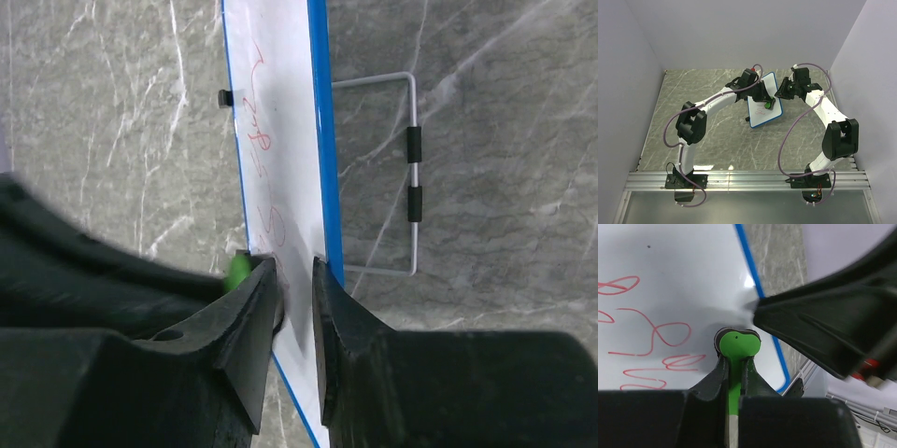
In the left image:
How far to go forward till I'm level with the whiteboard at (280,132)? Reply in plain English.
In the gripper's forward direction, the gap from the tips to the whiteboard at (280,132) measures 75 mm.

